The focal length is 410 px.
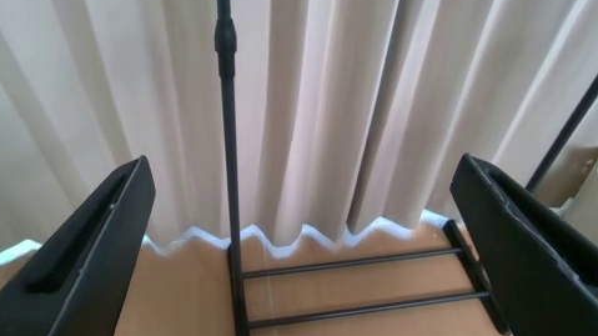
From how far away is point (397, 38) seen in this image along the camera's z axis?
90.4 cm

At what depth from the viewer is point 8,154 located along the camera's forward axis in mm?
1006

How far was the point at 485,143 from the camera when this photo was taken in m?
1.224

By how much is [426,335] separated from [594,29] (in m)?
0.903

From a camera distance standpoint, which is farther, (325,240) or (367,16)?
(325,240)

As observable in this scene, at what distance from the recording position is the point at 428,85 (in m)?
1.067

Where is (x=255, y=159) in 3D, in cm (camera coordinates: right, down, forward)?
(-12.3, -2.4, 112.4)

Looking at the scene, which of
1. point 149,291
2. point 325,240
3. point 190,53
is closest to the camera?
point 190,53

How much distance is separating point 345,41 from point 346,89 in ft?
0.384

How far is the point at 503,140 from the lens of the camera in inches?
46.96

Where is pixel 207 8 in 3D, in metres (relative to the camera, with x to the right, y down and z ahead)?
(-0.179, -0.311, 0.799)

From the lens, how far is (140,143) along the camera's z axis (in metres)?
1.004

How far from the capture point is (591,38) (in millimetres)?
1066

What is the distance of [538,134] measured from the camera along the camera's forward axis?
4.176 feet

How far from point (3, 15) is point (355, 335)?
1.137 meters

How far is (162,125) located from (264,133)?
0.845 ft

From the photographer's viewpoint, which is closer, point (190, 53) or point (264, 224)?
point (190, 53)

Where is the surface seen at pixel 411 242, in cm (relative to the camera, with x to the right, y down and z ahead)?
(38.4, 25.8, 142.5)

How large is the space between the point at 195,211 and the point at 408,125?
2.251 ft

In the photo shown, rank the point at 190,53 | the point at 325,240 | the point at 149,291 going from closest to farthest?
the point at 190,53
the point at 149,291
the point at 325,240

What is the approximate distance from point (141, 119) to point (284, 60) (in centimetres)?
37.0

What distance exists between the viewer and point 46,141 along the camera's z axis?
99.1 centimetres

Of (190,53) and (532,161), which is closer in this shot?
(190,53)
